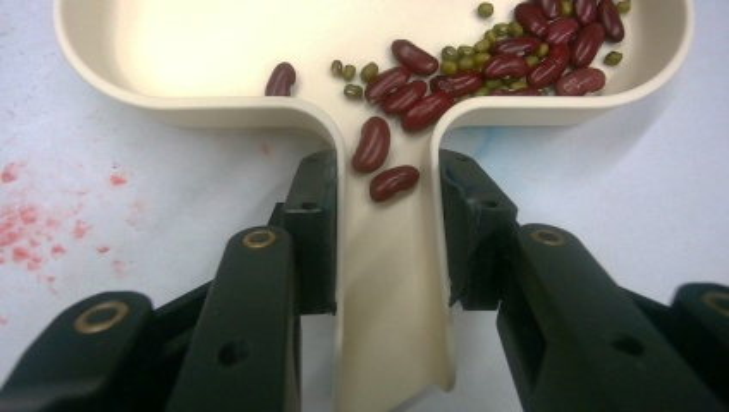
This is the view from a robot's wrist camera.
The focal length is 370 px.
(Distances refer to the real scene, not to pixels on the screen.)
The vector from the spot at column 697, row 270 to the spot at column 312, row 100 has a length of 12.6 cm.
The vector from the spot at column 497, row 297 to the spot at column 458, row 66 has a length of 6.9 cm.
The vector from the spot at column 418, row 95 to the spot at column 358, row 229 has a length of 4.0 cm.
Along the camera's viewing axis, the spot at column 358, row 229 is 10.0 cm out.
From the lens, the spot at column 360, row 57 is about 11.1 cm away.
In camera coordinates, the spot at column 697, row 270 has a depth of 11.2 cm.
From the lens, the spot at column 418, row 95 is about 10.3 cm away.
